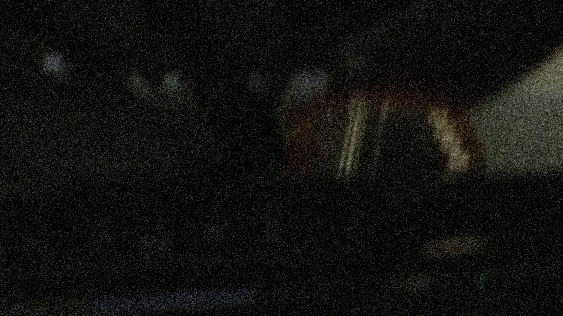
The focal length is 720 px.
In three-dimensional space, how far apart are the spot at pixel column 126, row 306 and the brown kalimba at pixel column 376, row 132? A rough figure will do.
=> ~4 inches
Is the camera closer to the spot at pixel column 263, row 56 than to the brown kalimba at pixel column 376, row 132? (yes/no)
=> Yes.
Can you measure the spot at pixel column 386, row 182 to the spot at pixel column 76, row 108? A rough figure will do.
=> Just about 6 inches.
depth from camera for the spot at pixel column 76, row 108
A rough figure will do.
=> I'd estimate 11 inches.
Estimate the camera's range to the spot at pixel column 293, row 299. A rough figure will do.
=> About 6 inches from the camera.
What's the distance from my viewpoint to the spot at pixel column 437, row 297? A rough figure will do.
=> Roughly 6 inches.
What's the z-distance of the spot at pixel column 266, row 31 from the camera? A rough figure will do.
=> 4 inches from the camera.
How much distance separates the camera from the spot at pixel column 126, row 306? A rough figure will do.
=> I'd estimate 6 inches.
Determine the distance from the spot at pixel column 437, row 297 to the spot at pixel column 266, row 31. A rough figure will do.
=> Close to 3 inches.
